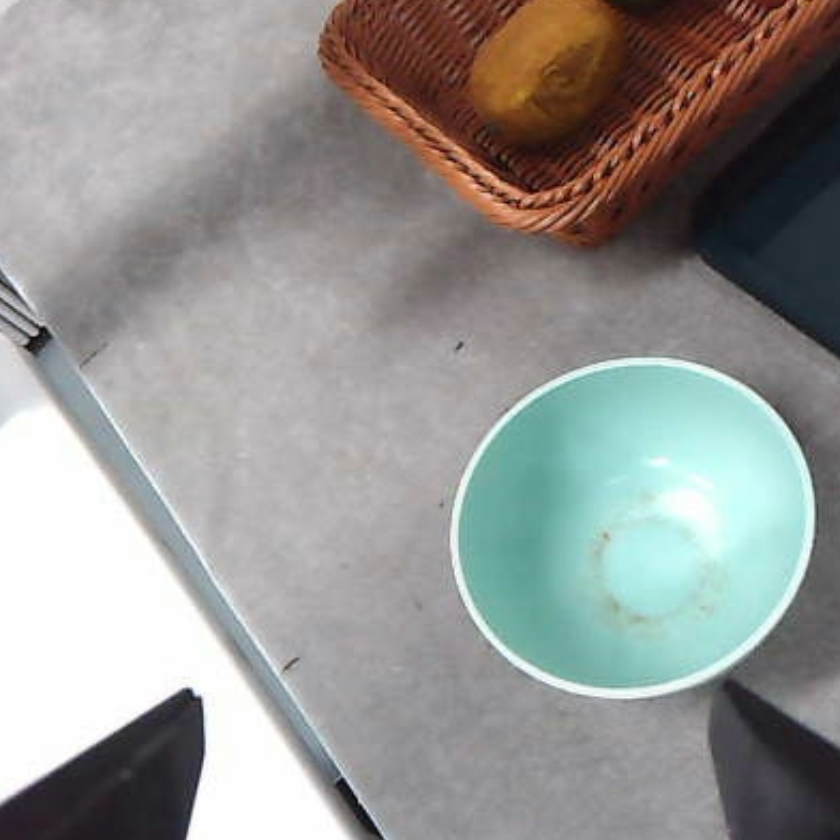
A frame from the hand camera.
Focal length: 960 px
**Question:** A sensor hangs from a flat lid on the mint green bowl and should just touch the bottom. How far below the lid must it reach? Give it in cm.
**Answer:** 4.9 cm

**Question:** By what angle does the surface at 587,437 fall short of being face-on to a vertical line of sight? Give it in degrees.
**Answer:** 60 degrees

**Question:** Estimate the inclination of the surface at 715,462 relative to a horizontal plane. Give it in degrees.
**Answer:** 57 degrees

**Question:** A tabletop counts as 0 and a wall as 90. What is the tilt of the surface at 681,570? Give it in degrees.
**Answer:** 0 degrees

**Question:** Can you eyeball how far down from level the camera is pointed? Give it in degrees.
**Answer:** 55 degrees

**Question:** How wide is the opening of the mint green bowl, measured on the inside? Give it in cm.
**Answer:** 11.2 cm

